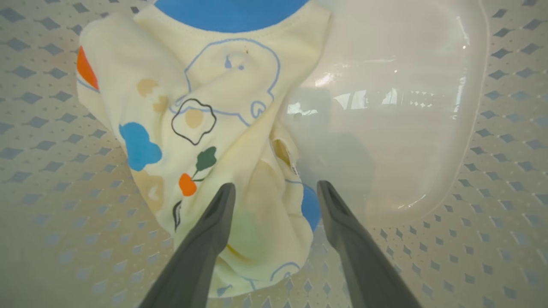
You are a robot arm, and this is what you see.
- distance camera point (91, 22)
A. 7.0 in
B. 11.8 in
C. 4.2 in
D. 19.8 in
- C.
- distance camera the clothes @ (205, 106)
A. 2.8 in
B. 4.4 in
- B.
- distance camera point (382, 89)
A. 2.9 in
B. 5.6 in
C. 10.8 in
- B.
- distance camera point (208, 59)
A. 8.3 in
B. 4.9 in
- B.
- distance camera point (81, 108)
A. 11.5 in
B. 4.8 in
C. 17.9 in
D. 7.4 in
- B.
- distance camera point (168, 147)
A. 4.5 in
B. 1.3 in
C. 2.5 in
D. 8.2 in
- A.
